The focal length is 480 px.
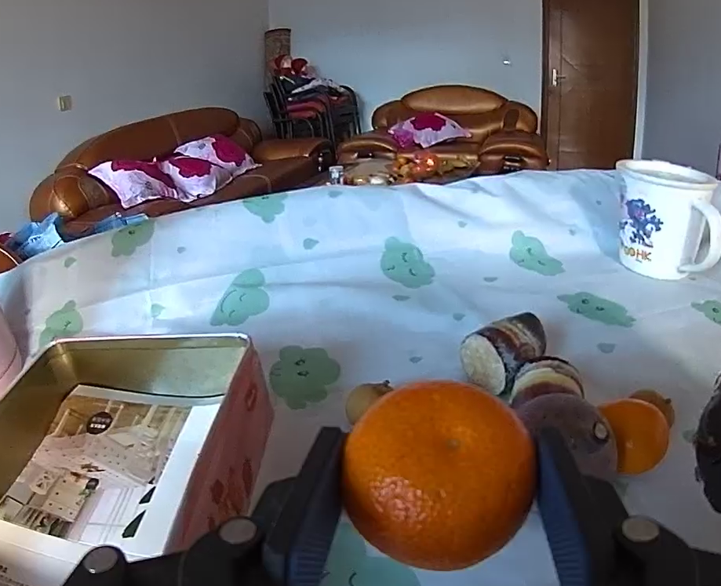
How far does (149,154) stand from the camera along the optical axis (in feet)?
8.77

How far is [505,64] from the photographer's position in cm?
375.9

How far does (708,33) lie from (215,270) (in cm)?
338.2

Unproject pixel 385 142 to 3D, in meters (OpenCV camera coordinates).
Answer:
(0.161, -1.103, 3.403)

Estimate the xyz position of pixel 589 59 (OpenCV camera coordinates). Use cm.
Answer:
(192.3, -210.8, 351.7)

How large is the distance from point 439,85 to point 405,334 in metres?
4.16

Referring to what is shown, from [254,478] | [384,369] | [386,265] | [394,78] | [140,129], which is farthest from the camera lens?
[394,78]

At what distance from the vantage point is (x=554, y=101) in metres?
3.77

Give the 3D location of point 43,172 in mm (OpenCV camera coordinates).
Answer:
(-1850, -694, 2262)

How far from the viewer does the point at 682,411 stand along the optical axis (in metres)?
0.22

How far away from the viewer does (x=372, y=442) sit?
0.332 feet

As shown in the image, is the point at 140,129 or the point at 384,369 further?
the point at 140,129

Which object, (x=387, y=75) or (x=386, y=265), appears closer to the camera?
(x=386, y=265)

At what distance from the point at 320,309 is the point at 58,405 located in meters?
0.21

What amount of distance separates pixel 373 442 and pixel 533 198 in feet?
1.38

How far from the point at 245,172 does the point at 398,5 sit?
7.423 ft

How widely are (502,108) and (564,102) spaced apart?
70.8 cm

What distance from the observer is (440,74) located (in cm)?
395.4

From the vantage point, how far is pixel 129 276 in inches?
15.57

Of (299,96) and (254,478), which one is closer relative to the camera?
(254,478)

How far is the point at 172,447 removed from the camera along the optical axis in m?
0.24

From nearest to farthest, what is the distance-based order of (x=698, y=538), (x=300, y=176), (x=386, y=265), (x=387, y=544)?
(x=387, y=544) < (x=698, y=538) < (x=386, y=265) < (x=300, y=176)

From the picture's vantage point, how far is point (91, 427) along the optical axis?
9.93 inches
